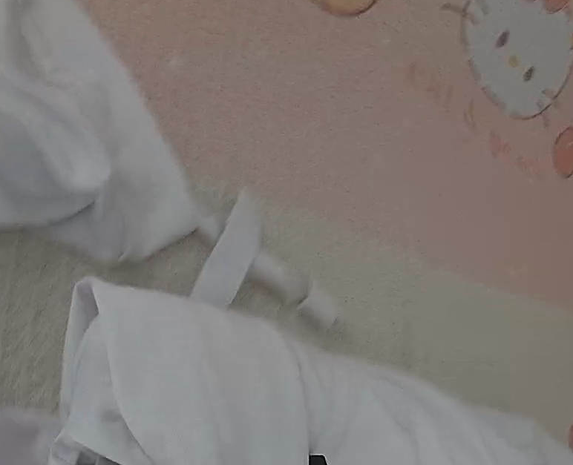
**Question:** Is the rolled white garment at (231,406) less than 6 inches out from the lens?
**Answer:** yes

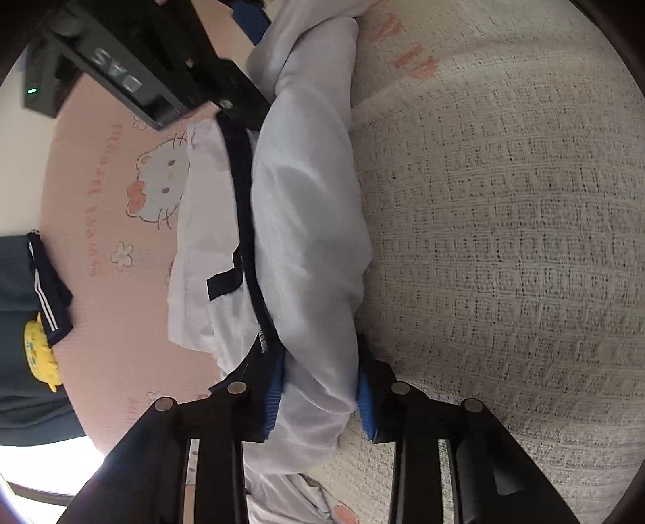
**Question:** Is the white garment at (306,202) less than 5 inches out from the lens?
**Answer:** yes

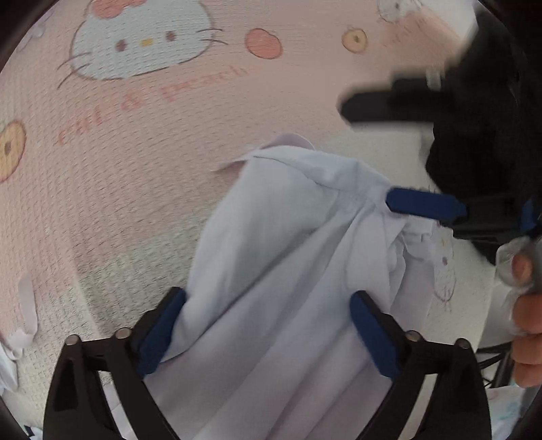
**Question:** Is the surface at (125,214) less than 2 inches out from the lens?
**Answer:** no

